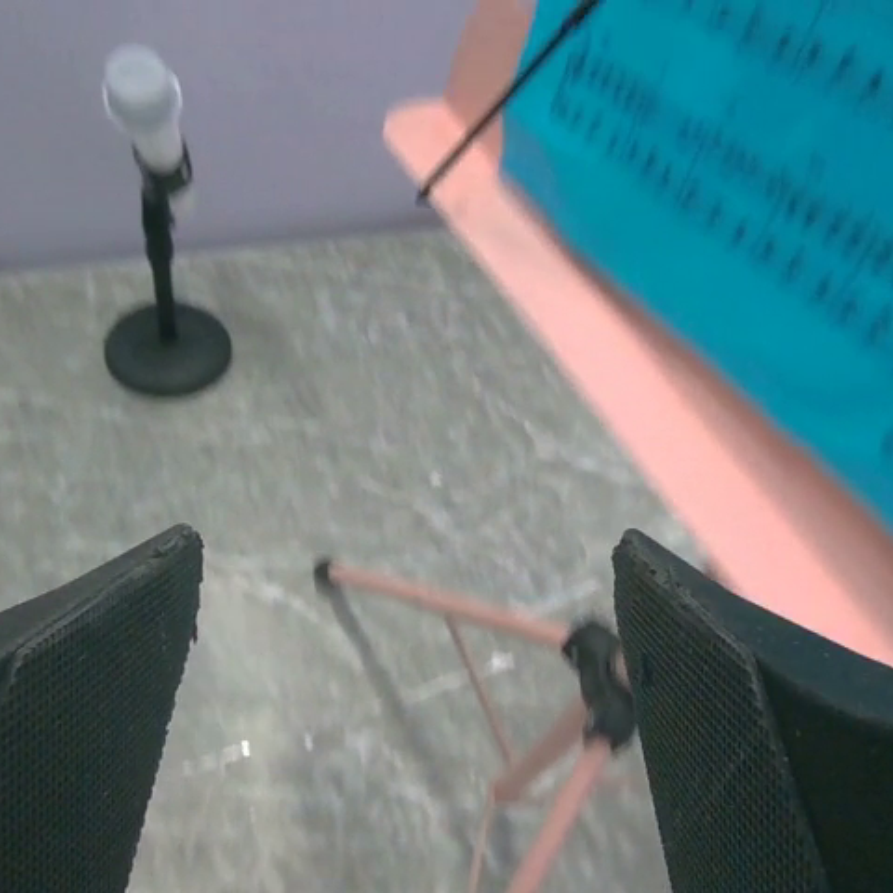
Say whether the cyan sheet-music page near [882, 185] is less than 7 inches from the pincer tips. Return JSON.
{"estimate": true}
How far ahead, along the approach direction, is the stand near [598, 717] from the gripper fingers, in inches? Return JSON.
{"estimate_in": 2.4}
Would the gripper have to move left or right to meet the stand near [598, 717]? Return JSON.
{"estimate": "right"}
